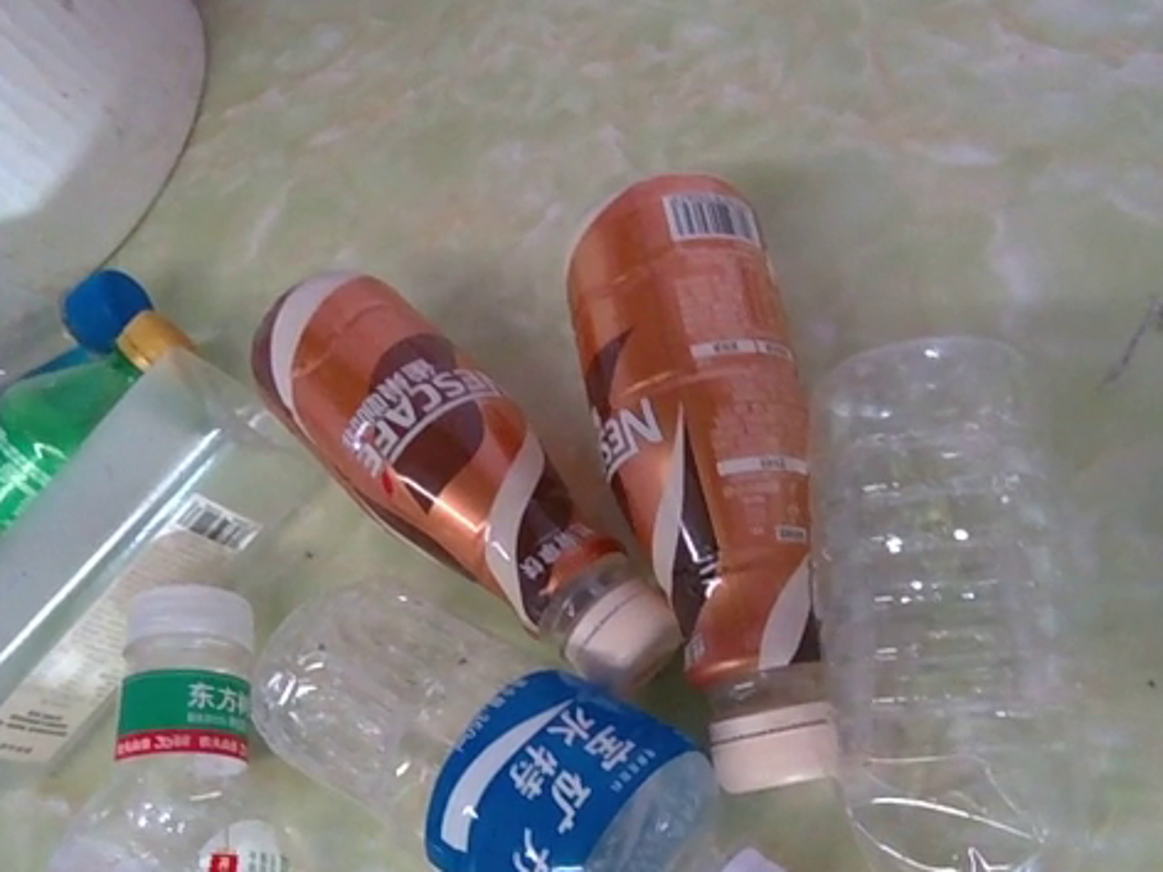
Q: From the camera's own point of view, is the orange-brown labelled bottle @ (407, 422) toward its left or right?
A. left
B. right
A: A.
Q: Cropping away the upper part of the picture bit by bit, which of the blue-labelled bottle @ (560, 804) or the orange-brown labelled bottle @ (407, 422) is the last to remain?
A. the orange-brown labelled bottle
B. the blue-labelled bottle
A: B.
